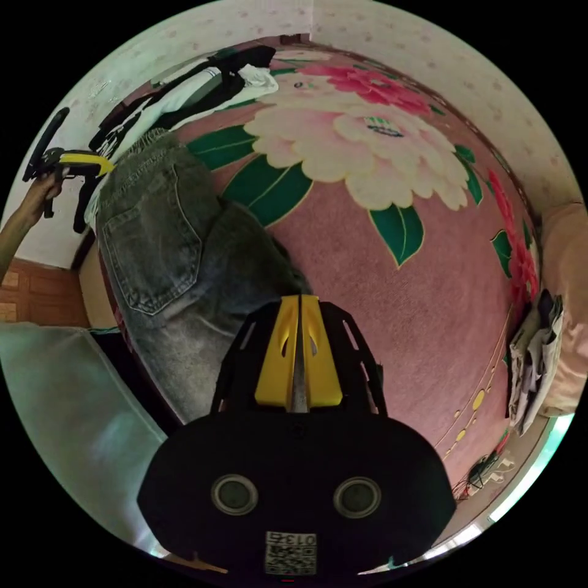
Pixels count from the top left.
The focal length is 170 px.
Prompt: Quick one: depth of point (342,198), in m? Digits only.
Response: 0.241

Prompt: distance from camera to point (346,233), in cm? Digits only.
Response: 23.7

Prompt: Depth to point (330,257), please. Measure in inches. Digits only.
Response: 9.2

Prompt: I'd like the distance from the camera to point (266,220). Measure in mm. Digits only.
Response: 233

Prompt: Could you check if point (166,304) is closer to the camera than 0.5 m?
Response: yes

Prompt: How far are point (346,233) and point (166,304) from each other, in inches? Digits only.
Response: 11.0

